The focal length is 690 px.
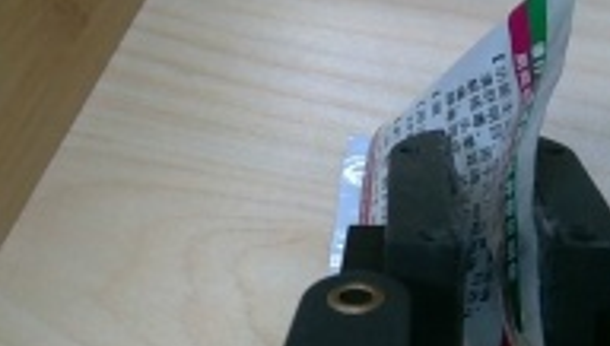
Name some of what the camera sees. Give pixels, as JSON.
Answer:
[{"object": "white tea packet", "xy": [490, 80]}]

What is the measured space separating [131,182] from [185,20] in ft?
0.15

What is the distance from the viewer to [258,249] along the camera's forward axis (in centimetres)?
15.8

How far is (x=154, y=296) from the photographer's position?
0.530 ft

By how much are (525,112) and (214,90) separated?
110mm

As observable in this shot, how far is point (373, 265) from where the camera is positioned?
0.279ft

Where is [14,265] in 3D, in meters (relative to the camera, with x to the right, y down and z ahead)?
(-0.067, 0.021, 0.176)

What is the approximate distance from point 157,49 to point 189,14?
0.01 metres

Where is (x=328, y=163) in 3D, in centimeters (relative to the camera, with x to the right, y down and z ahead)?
(0.6, -0.2, 16.1)

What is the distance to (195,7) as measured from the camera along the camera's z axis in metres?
0.19

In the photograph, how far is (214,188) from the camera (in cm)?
16.7

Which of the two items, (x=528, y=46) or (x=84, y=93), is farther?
(x=84, y=93)

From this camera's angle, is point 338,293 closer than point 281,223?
Yes

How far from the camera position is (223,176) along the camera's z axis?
0.551 ft

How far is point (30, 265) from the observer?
0.17 metres

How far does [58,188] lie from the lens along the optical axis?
18.1 centimetres

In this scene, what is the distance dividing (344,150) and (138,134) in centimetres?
5.4

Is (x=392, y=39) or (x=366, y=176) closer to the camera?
(x=366, y=176)
